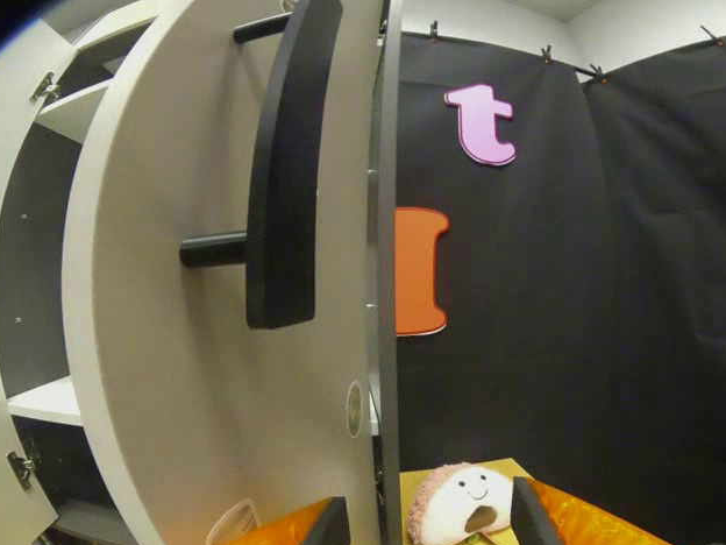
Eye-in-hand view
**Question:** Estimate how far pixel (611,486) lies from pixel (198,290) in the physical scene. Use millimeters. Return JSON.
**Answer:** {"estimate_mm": 1130}

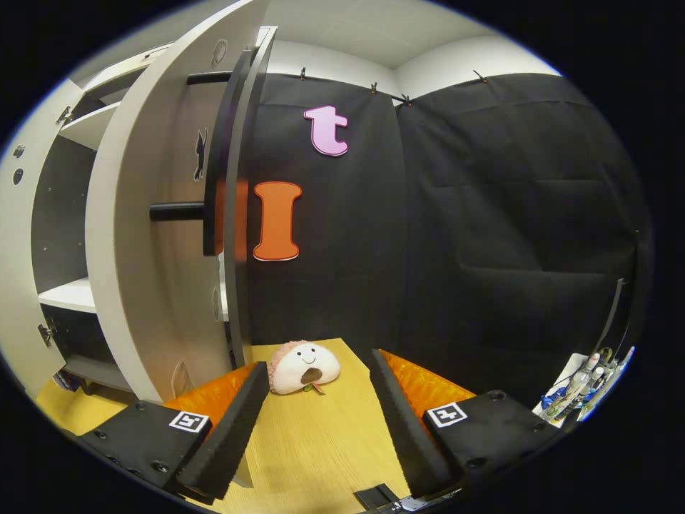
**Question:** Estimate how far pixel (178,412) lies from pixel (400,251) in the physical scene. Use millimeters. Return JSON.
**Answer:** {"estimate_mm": 947}

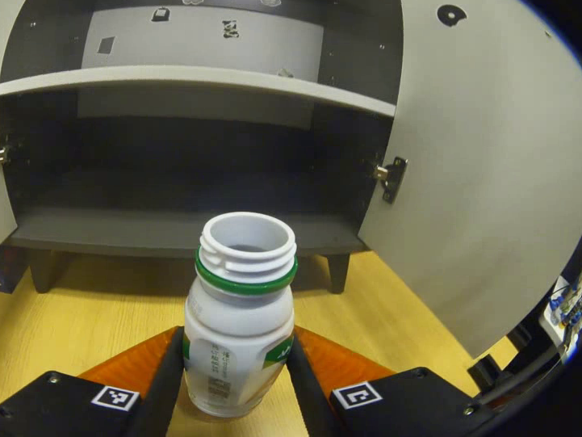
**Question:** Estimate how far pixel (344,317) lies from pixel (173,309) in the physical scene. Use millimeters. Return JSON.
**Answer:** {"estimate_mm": 247}

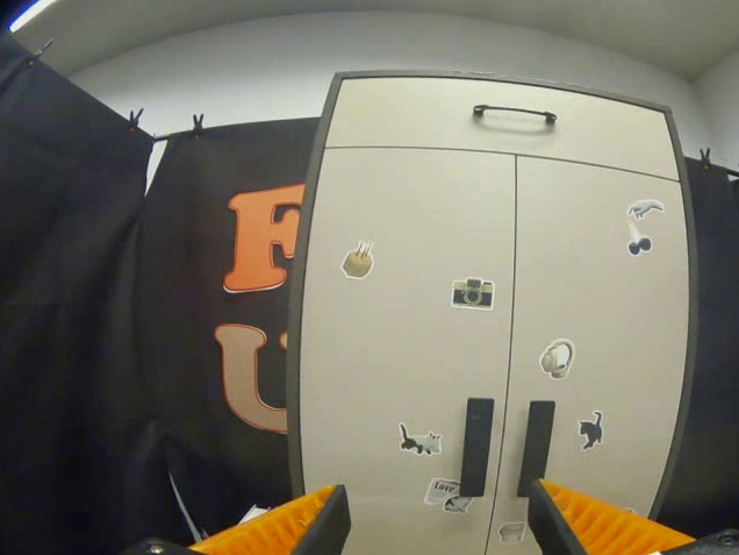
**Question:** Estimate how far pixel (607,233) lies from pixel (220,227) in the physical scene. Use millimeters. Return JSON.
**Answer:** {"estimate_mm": 934}

